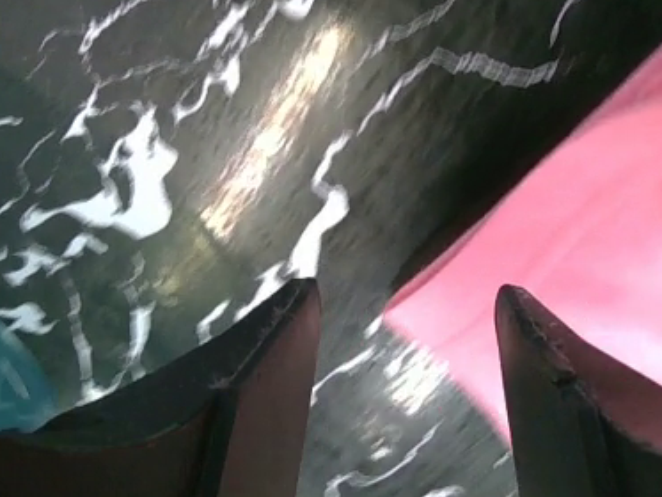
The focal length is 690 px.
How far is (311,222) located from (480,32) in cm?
7.2

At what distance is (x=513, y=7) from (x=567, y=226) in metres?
0.059

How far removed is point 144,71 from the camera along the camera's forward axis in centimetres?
20.3

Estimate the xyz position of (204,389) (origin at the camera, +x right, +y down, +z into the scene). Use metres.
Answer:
(-0.015, 0.017, 0.090)

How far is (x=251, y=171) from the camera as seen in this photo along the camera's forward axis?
0.670ft

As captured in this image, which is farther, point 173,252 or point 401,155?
point 173,252

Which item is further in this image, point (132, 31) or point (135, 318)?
point (135, 318)

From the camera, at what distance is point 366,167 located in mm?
195

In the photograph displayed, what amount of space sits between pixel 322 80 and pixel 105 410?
129 mm

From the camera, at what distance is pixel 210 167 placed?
20.7 cm

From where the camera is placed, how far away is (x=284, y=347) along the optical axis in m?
0.115

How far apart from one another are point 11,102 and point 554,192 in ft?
0.528

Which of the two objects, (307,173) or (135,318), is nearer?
(307,173)

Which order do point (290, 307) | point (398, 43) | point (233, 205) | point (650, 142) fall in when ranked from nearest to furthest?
point (290, 307), point (650, 142), point (398, 43), point (233, 205)

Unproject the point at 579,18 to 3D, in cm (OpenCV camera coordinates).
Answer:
(6.4, -6.0, 17.0)

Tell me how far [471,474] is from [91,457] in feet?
0.608

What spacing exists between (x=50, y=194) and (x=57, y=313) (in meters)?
0.039

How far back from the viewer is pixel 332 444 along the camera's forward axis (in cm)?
22.5

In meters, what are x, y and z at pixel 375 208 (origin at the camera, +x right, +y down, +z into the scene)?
(0.013, -0.012, 0.198)

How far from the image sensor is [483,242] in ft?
0.579

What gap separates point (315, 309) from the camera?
0.147m

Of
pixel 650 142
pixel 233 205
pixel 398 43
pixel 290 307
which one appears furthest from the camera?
pixel 233 205

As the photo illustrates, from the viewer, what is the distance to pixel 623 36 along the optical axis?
168mm
